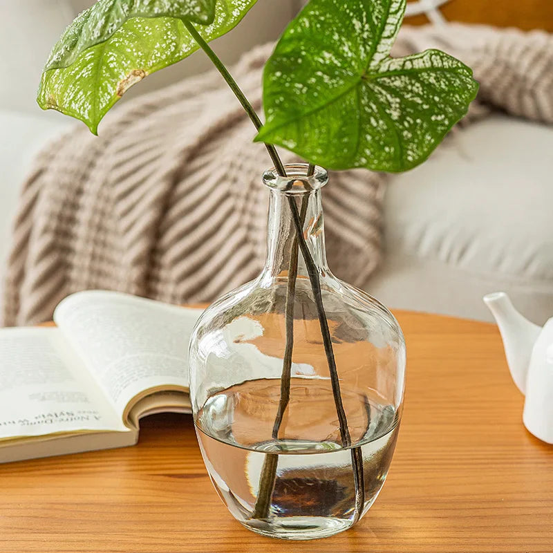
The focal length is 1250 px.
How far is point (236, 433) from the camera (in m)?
0.81
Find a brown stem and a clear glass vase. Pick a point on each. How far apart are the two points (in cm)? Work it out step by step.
Brown stem: at (312, 277), depth ≈ 76.4 cm
Clear glass vase: at (297, 383), depth ≈ 81.1 cm
Difference across the image ≈ 6.9 cm
Depth difference = 81.1 - 76.4 = 4.7 cm
Straight-line distance = √(difference across the image² + depth difference²) = √(6.9² + 4.7²) = 8.3 cm
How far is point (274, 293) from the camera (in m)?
0.81
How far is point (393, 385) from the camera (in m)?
0.82
